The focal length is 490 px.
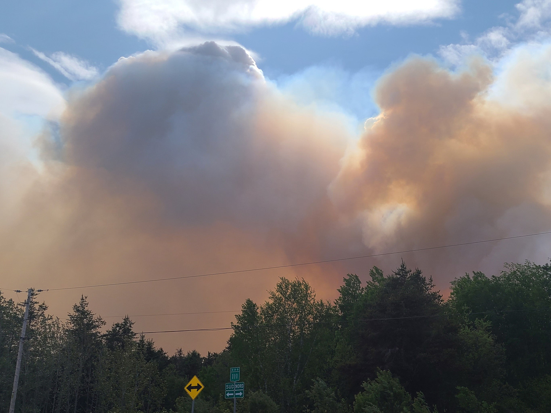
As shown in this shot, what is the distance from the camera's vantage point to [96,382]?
73362 mm

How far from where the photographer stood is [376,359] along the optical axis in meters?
43.9

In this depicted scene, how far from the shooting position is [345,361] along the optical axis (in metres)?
46.8

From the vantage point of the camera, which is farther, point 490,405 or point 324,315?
point 324,315

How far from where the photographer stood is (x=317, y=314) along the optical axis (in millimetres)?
59732

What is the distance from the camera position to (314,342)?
57.8 m

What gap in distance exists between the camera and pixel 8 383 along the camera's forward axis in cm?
5713

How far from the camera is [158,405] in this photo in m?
64.1

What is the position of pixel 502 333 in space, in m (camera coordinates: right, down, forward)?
(28.96, 16.22, 60.22)

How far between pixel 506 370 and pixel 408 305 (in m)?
21.1

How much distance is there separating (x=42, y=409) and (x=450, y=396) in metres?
55.9

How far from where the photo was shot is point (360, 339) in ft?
153

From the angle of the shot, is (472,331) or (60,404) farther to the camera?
(60,404)

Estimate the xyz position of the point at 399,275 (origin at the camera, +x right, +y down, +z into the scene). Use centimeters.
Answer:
(1497, 836, 5749)

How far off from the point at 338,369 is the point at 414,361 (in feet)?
25.6

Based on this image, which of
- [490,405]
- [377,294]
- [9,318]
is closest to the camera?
[490,405]

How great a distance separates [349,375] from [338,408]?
12.4 m

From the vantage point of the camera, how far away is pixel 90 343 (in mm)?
74760

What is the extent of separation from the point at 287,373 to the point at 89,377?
36095mm

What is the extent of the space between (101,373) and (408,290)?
38.2 m

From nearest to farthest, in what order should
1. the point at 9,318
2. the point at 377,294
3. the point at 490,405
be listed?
the point at 490,405 < the point at 377,294 < the point at 9,318

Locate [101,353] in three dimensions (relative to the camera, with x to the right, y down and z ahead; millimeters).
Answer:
(-24222, 20631, 69485)
